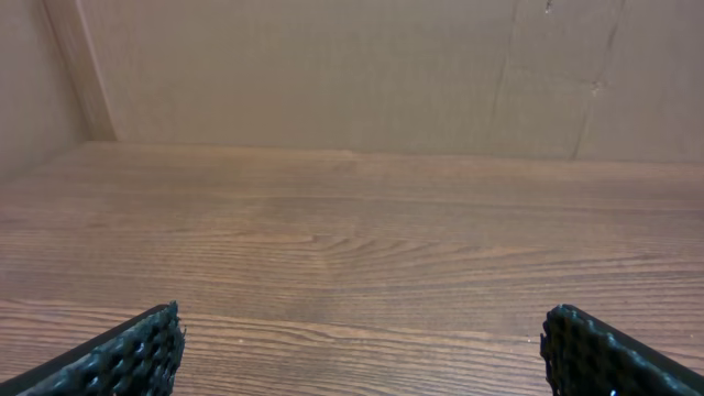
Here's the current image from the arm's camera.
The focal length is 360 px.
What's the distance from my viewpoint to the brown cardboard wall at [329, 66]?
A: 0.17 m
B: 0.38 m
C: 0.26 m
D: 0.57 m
D: 0.57 m

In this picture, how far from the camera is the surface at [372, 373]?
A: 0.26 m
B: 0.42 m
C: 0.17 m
A: 0.26 m

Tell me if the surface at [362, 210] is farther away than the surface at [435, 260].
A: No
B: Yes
B: Yes

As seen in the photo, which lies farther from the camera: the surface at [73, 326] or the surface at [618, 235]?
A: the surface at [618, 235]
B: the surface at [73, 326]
A: the surface at [618, 235]

